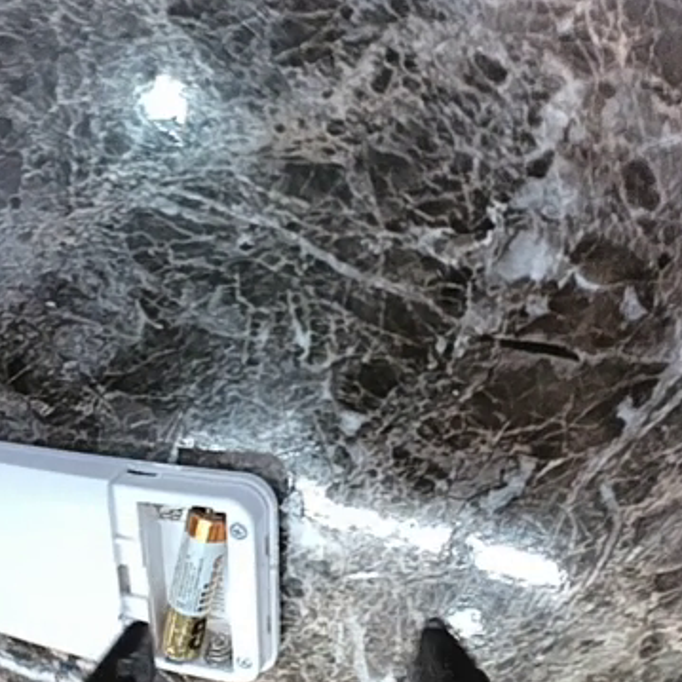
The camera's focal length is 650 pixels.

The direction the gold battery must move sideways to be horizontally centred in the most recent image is right.
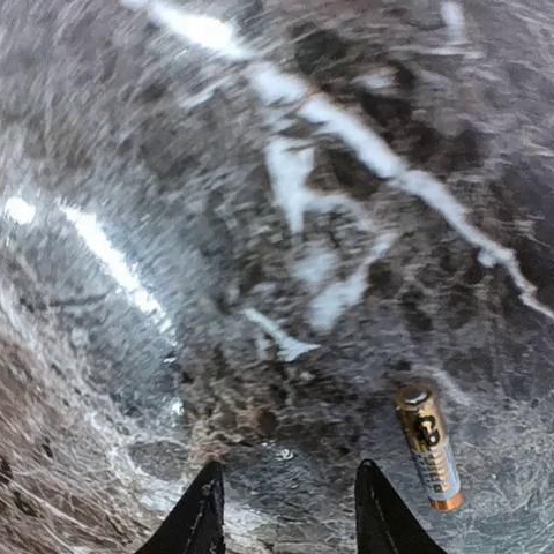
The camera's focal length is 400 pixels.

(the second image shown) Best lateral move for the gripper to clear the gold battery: left.
